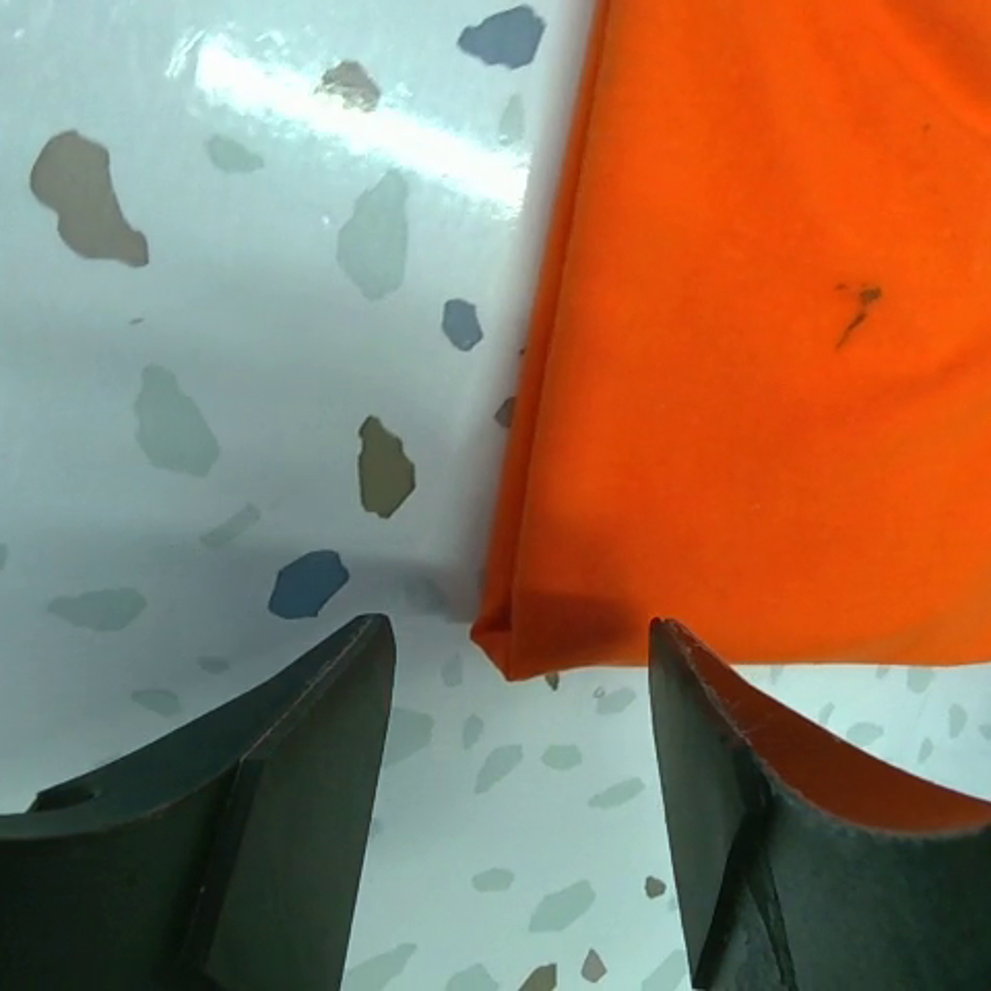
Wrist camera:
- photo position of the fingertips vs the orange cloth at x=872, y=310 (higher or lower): Lower.
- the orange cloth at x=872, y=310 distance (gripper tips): 11 cm.
